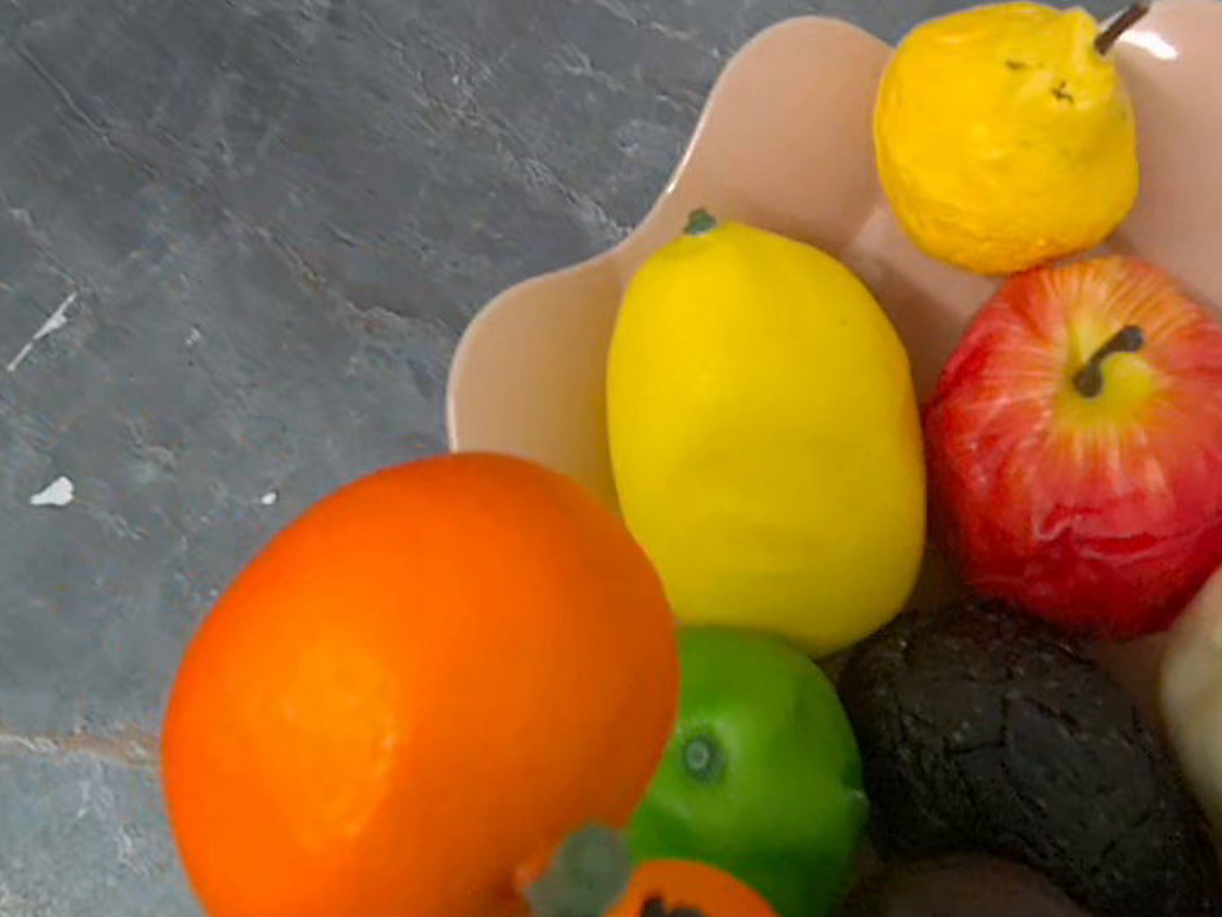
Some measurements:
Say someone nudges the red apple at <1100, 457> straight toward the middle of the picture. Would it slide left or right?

Left.

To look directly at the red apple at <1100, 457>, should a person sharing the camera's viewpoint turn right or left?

Right.

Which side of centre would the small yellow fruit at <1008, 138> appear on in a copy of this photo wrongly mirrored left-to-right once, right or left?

Left.

